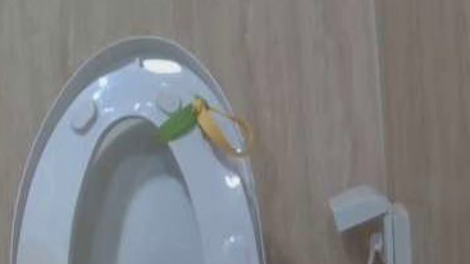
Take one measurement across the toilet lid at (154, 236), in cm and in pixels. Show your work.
Physical span ≈ 36.5 cm
Endpoints: (12, 251), (259, 226)
Span in the image = √((259 − 12)² + (251 − 226)²) = 248 px
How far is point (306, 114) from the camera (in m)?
0.983
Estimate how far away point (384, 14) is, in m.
0.900
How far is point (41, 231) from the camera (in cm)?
61.3
